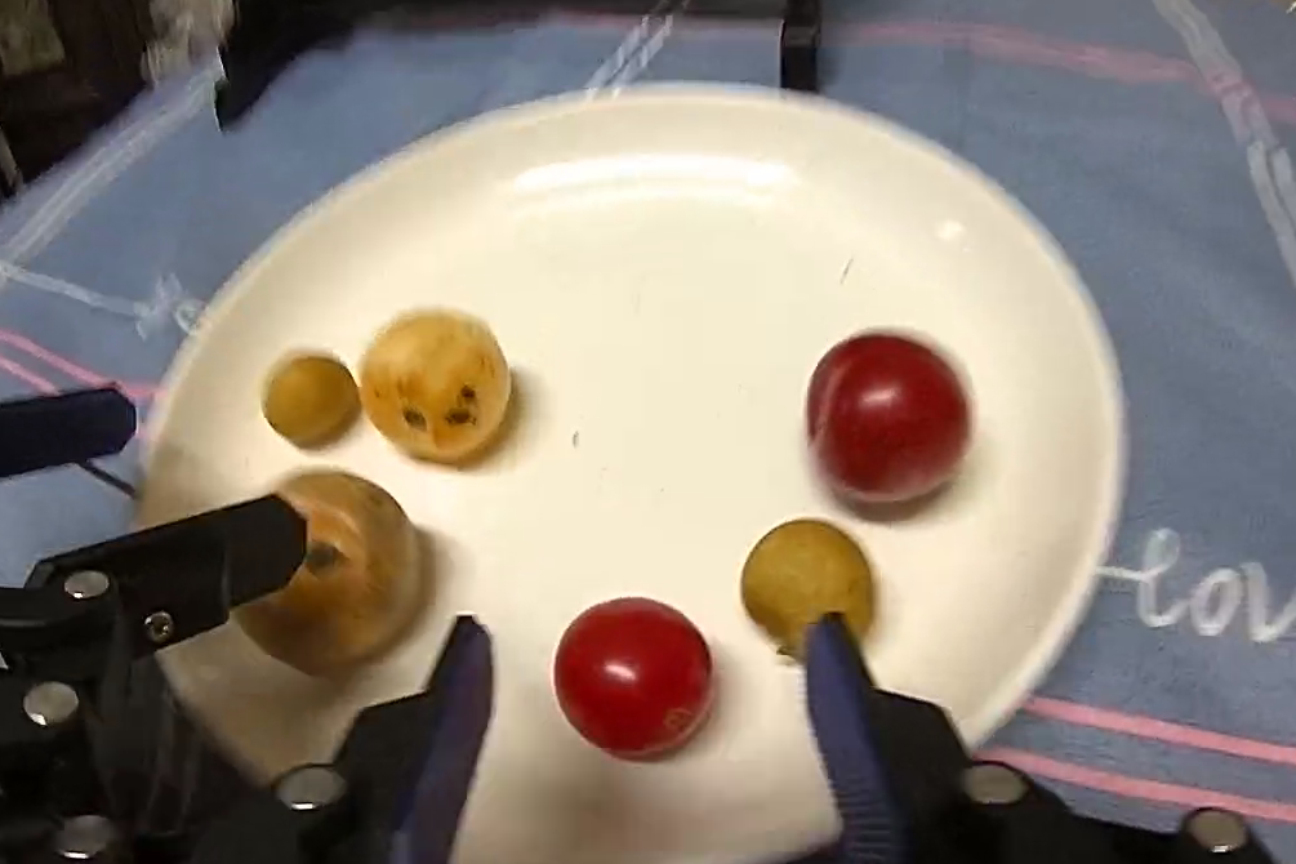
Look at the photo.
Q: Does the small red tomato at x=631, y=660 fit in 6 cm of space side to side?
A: Yes
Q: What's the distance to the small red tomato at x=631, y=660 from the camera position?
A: 13.9 cm
